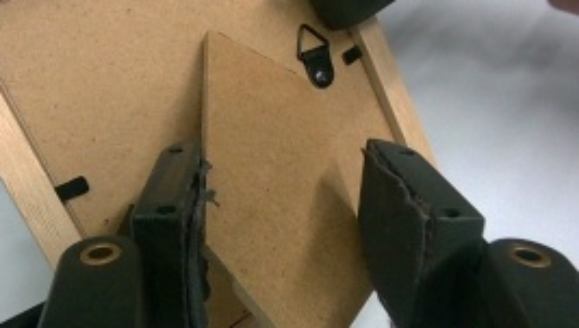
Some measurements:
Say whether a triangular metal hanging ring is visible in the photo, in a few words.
Yes, one is visible.
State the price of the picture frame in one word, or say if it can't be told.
Unknown
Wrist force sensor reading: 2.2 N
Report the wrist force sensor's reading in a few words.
2.2 N
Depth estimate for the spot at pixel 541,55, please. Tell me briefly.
That's 0.257 metres.
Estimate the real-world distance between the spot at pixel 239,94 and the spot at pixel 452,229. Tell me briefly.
~0.054 metres
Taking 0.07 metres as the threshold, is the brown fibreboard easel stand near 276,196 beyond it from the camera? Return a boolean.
True
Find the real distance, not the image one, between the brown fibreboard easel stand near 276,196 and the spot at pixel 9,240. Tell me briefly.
It comes to 0.115 metres.
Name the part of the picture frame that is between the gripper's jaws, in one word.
Stand
